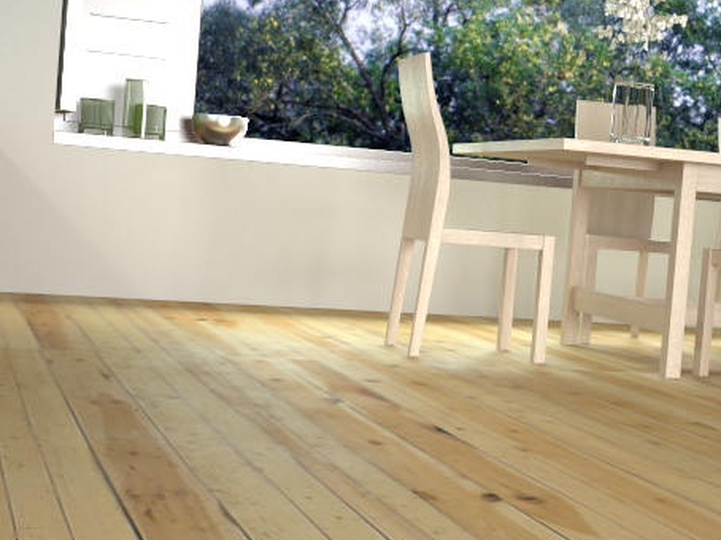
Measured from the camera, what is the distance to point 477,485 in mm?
2636

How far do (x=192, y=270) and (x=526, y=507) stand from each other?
3.94 metres

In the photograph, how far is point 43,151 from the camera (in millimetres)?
6038

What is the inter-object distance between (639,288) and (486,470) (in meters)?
3.46

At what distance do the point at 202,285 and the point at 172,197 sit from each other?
41 cm

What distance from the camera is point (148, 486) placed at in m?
2.43

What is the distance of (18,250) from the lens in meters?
6.04

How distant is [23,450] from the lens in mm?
2677

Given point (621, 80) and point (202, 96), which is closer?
point (202, 96)

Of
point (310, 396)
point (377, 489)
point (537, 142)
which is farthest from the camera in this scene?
point (537, 142)

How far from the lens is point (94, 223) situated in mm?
6116

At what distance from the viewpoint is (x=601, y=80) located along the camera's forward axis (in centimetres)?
719

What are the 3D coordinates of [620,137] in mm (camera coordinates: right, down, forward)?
(935, -478, 5016)

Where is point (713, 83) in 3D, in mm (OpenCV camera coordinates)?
(1879, -993, 7372)

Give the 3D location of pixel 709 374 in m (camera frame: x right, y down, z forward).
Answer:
(1.22, 0.36, 4.86)

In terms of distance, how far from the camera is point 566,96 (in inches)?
281

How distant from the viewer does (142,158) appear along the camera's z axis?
6.15 meters

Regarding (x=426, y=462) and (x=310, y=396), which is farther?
(x=310, y=396)

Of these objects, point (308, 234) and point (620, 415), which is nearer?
point (620, 415)

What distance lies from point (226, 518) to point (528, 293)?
458cm

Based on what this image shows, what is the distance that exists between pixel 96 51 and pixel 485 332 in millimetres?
2190

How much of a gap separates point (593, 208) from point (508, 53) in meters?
1.34

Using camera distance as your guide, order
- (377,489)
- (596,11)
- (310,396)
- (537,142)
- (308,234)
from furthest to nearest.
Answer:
(596,11), (308,234), (537,142), (310,396), (377,489)
